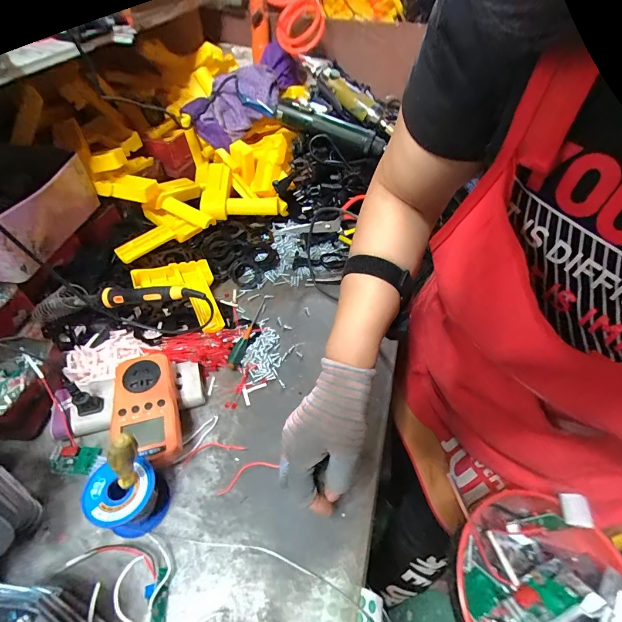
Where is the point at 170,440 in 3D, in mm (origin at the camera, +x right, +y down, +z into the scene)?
(-148, 137, 373)

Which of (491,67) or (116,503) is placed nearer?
(491,67)

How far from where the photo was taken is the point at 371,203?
1.226ft

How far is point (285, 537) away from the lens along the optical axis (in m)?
0.37

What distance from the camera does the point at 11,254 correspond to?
43.6 centimetres

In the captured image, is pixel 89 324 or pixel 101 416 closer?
pixel 101 416

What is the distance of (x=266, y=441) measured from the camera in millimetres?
434

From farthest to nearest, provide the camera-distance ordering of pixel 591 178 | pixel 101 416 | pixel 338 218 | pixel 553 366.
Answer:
pixel 338 218 > pixel 101 416 > pixel 553 366 > pixel 591 178

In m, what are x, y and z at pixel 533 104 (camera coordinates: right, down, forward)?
(0.118, -0.109, 0.187)

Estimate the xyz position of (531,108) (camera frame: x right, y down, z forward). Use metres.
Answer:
(0.118, -0.108, 0.189)

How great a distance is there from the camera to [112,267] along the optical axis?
0.55 meters

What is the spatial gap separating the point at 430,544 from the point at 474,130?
0.66 meters

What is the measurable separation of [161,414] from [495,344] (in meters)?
0.34

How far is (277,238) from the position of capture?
67.0cm

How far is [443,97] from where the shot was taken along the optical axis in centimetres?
25.5

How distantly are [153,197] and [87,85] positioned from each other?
0.588 ft

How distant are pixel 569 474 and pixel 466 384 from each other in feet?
0.43

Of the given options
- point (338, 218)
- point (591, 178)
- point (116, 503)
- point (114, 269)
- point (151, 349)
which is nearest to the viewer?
point (591, 178)

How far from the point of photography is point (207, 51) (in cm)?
73.0

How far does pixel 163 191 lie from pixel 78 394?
0.38 m

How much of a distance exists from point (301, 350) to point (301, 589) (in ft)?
0.90

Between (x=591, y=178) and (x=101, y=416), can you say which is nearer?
(x=591, y=178)

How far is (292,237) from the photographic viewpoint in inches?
26.24
